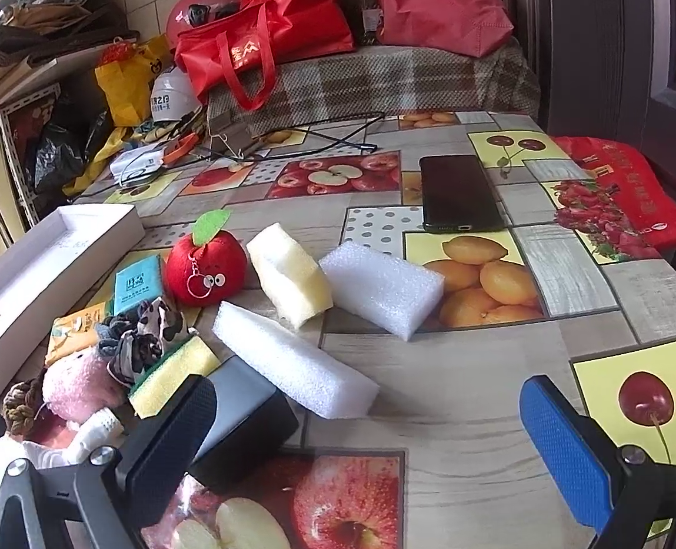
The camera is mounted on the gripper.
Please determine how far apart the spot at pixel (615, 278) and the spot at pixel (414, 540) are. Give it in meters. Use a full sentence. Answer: The distance of the spot at pixel (615, 278) from the spot at pixel (414, 540) is about 0.231 m.
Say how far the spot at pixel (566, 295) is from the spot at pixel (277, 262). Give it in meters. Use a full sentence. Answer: Measured point to point, the spot at pixel (566, 295) and the spot at pixel (277, 262) are 0.198 m apart.
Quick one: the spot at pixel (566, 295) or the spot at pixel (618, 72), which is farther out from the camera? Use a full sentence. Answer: Of the spot at pixel (618, 72) and the spot at pixel (566, 295), the camera is farther from the spot at pixel (618, 72).
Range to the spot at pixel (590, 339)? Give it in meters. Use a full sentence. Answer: The z-distance from the camera to the spot at pixel (590, 339) is 0.190 m.
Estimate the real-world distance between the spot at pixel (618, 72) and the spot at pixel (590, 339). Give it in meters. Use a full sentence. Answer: A string stretched from the spot at pixel (618, 72) to the spot at pixel (590, 339) would measure 0.697 m.
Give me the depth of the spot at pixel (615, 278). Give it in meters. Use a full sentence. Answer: Seen from the camera, the spot at pixel (615, 278) lies at a depth of 0.218 m.
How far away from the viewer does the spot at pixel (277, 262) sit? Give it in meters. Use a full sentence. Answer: The image puts the spot at pixel (277, 262) at a depth of 0.210 m.
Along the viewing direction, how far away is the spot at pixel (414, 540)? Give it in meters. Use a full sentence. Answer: The spot at pixel (414, 540) is at a depth of 0.129 m.
